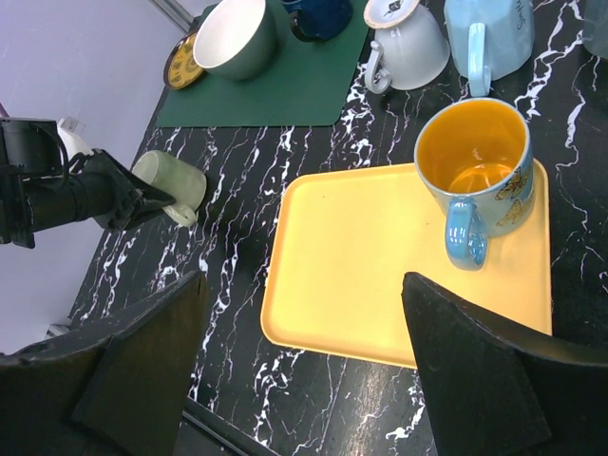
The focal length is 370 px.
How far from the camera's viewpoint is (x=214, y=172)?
2.045 feet

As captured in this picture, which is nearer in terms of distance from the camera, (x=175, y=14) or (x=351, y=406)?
(x=351, y=406)

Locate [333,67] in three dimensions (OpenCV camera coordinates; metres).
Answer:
(0.039, -0.245, 0.553)

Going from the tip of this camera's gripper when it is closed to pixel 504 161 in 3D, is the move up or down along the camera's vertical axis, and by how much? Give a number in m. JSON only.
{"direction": "up", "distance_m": 0.088}

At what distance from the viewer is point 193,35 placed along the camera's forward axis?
778 millimetres

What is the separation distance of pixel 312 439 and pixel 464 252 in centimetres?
26.2

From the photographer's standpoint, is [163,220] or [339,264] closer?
[339,264]

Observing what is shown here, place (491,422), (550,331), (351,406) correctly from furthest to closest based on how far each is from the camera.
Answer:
(351,406)
(550,331)
(491,422)

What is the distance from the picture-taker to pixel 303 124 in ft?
1.80

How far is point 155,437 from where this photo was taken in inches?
3.91

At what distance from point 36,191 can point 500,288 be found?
474 mm

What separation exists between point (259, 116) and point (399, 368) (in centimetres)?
43.5

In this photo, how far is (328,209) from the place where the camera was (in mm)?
475

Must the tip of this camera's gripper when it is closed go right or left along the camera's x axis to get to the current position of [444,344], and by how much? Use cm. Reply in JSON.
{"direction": "right", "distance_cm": 4.0}

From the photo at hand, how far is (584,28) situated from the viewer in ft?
1.19

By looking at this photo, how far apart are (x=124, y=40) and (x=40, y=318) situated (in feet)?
1.91

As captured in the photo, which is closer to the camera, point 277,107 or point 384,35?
point 384,35

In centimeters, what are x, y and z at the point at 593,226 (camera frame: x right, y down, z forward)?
(25.3, -0.5, 32.6)

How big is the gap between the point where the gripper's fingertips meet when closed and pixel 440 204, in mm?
213

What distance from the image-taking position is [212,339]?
1.677ft

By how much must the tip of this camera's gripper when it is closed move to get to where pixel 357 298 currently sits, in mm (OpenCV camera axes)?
(58, 55, 267)

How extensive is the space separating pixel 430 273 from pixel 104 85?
72.7cm

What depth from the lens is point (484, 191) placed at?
26.9 centimetres

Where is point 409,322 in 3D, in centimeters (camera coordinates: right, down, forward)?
(3.8, 3.3, 13.7)

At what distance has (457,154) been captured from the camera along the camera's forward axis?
355mm

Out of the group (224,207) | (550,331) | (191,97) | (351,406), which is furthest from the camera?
(191,97)

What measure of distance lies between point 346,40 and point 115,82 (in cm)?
49.6
